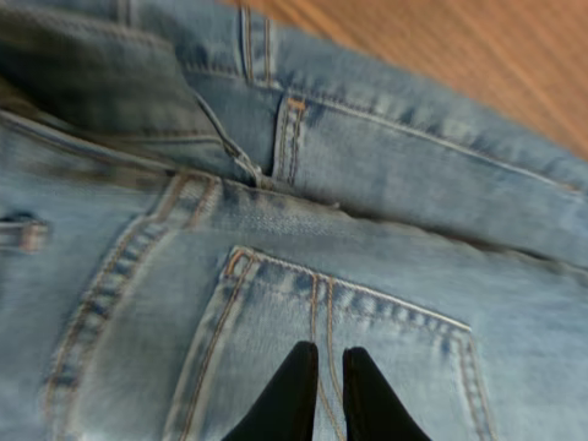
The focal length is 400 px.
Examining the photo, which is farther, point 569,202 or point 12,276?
point 569,202

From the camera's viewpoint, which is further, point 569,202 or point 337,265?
point 569,202

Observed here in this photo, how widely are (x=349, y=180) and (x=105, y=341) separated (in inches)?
4.33

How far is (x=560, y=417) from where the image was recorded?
192 mm

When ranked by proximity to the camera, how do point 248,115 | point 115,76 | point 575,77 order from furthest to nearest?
point 575,77 > point 248,115 > point 115,76

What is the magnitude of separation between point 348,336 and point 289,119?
9.1 centimetres

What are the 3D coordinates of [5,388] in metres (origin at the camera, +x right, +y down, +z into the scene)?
(-0.093, 0.055, 0.138)

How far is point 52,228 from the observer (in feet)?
0.422

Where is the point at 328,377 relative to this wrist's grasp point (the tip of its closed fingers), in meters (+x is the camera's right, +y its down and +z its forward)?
(0.005, 0.027, 0.059)

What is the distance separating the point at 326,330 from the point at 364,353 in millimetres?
68

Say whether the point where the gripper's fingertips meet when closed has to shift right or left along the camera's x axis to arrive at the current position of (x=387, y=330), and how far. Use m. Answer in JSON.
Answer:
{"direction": "right", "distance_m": 0.030}

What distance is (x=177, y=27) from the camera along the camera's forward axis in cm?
14.3

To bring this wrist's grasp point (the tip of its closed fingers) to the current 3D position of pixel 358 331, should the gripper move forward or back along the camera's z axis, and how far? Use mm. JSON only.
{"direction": "forward", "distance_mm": 61}

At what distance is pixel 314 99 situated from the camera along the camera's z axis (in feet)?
0.539

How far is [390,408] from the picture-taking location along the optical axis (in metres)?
0.062

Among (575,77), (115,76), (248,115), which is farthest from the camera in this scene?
(575,77)

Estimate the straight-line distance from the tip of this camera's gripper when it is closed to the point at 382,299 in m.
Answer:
0.066

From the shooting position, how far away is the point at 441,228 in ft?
0.601

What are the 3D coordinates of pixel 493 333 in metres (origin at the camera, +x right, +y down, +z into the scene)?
(0.094, 0.054, 0.179)

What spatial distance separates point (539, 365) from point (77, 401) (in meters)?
0.202

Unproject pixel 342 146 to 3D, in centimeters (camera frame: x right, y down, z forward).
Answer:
(2.1, -3.2, 17.0)

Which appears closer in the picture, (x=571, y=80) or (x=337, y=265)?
(x=337, y=265)

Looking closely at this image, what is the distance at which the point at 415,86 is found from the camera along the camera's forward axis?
16.9 cm

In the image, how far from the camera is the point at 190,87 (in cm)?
15.0

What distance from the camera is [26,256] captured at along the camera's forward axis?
129 millimetres

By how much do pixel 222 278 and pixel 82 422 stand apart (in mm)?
65

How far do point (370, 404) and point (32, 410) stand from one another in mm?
129
